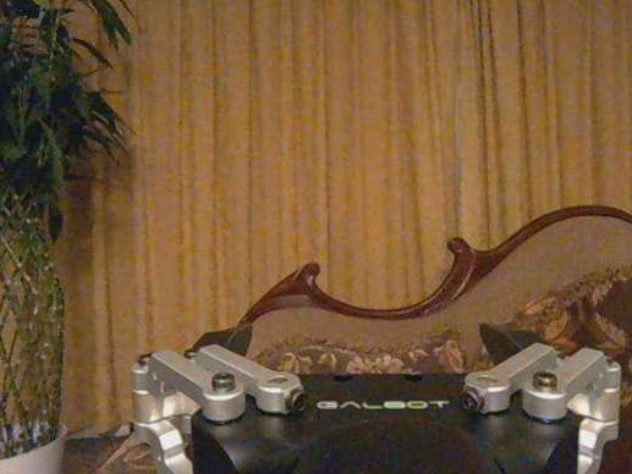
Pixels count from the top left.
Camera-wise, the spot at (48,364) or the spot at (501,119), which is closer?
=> The spot at (48,364)
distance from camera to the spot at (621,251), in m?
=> 1.73 meters
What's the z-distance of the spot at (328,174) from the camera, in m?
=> 2.32 meters
